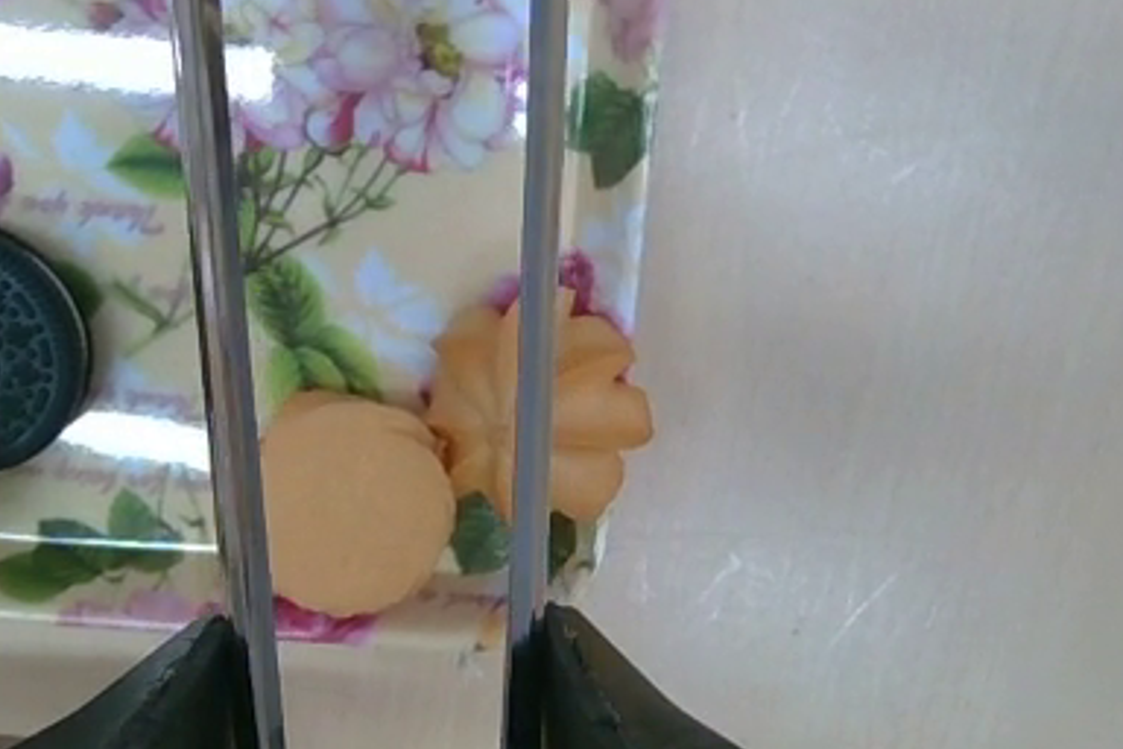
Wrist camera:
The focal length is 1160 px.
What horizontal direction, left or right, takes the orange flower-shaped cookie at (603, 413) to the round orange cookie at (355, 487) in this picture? left
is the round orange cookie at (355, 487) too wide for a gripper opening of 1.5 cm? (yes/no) yes
